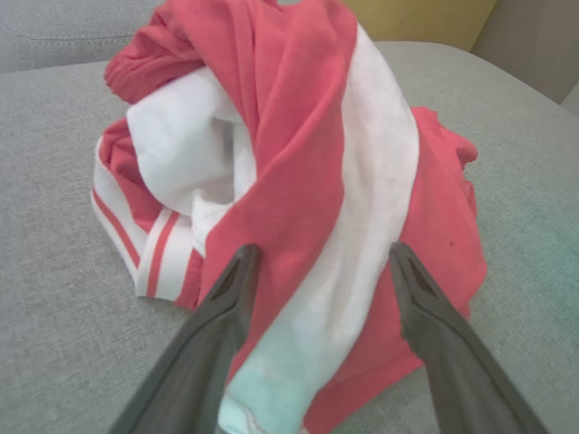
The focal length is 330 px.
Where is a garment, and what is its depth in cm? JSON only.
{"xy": [272, 152], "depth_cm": 10.0}
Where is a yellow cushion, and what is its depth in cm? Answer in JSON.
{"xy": [414, 3], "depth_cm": 60.3}
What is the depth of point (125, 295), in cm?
14.6
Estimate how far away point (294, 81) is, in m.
0.098
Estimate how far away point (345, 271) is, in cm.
10.7
